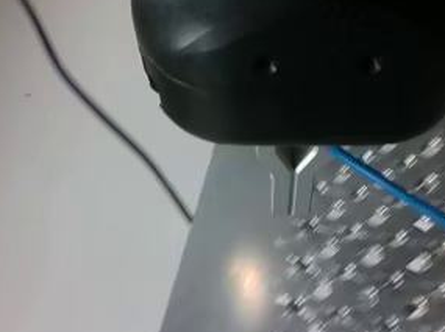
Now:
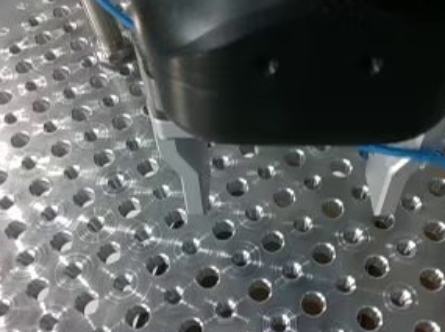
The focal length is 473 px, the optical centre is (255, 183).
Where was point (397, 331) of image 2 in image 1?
out of view
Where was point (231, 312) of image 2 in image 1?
out of view
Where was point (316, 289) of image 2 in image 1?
out of view
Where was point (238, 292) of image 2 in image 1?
out of view
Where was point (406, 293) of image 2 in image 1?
out of view
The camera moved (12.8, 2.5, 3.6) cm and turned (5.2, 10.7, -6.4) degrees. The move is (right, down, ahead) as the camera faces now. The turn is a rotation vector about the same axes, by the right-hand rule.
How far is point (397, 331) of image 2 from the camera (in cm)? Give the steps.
In image 1: out of view, so can't triangulate
Depth ≈ 16.7 cm
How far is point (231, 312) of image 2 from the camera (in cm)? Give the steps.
In image 1: out of view, so can't triangulate
Depth ≈ 17.5 cm
